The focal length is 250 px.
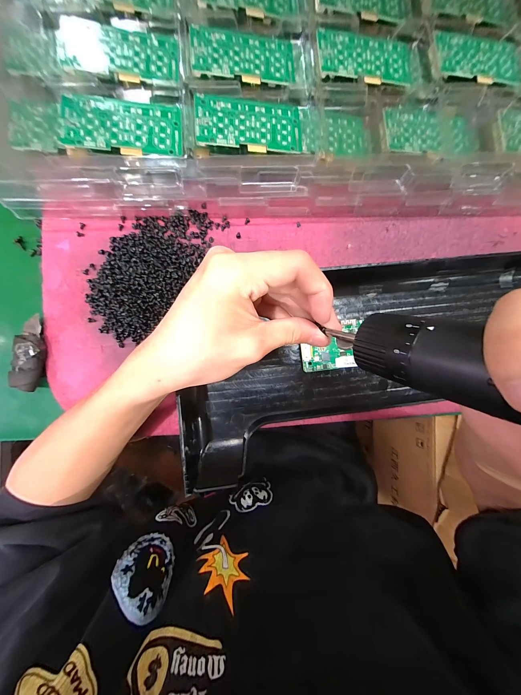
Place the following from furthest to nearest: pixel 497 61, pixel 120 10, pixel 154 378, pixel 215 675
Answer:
pixel 497 61 > pixel 120 10 > pixel 215 675 > pixel 154 378

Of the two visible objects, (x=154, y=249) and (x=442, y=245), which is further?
(x=442, y=245)

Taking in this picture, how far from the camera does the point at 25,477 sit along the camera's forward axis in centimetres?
19.7

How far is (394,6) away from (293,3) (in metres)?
0.104

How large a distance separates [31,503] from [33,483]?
0.057 feet

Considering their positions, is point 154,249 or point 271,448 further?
point 271,448

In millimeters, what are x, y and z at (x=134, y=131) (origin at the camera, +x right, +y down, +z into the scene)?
(-108, -186, 211)

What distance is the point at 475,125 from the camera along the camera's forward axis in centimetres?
26.3

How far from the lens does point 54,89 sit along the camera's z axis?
0.674 ft

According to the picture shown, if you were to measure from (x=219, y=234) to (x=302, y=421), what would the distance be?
8.56 inches

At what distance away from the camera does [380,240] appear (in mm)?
279

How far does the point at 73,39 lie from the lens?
0.211 m

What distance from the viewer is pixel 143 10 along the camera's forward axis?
0.225 metres

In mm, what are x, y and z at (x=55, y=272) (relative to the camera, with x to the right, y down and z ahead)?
(-206, -75, 248)

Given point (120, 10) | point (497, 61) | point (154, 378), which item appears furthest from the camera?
point (497, 61)

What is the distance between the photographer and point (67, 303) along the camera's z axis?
0.805 ft

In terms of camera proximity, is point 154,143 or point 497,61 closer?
point 154,143

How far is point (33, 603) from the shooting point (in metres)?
0.163

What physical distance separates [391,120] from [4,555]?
0.516m

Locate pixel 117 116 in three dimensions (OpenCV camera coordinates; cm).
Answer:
(-12.3, -19.8, 21.0)

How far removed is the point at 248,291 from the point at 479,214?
0.332 meters

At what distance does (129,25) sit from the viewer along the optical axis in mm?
220

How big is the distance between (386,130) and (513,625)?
1.398 feet
